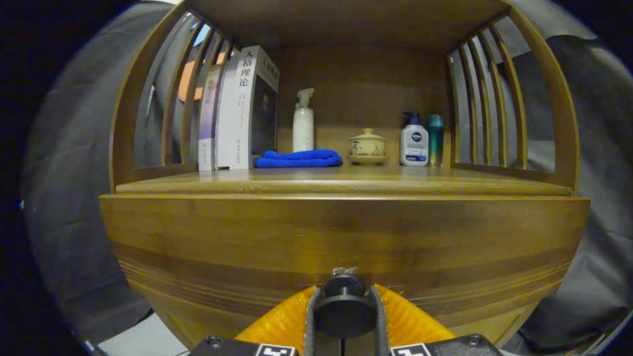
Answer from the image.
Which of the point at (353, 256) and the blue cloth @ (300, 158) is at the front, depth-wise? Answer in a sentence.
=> It's the point at (353, 256).
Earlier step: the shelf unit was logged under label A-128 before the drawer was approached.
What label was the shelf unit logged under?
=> A-128
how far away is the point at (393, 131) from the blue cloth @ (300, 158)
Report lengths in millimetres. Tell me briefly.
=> Roughly 240 millimeters.
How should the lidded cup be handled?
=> Gently, keeping it upright and the lid on.
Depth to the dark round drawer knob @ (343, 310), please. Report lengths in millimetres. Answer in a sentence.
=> The camera is 91 millimeters from the dark round drawer knob @ (343, 310).
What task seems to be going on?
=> The gripper seems to be grasping the knob of a wooden drawer, probably to open or close it.
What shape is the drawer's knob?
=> The drawer's knob is round.
